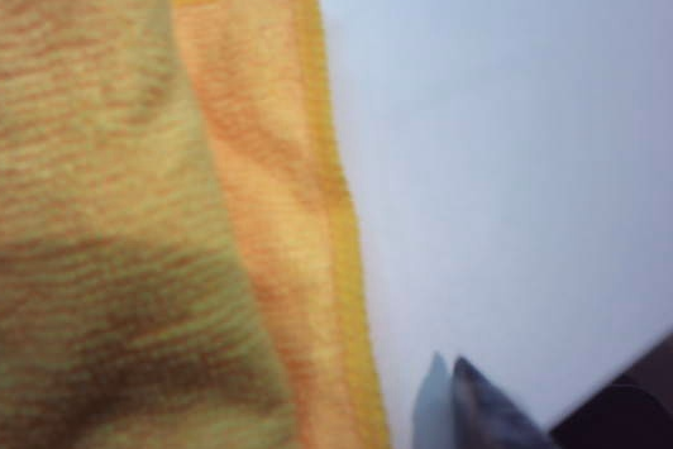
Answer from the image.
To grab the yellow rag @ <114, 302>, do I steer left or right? left
